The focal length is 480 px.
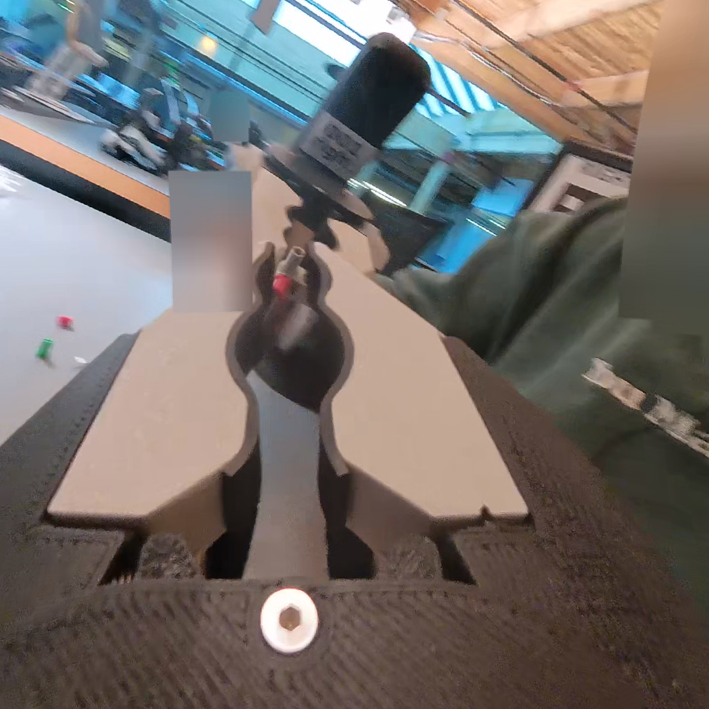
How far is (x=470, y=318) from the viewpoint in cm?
46.6

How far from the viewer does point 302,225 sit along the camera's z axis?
0.258 m

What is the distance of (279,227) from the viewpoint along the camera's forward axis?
0.186m

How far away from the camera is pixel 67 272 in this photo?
0.409 metres

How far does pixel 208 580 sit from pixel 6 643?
0.067 ft

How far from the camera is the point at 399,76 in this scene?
0.795ft

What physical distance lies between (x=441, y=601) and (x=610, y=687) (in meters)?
0.016

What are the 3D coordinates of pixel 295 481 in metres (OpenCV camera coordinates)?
(-0.042, 0.079, 0.327)

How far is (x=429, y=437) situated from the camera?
80 millimetres

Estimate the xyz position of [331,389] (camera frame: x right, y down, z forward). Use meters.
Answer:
(-0.026, 0.027, 0.457)

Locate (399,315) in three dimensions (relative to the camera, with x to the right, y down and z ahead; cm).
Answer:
(0.9, -0.9, 10.4)

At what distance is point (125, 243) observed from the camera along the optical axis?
0.576 meters

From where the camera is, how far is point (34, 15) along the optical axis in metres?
3.625

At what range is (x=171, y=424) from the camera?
0.076 m
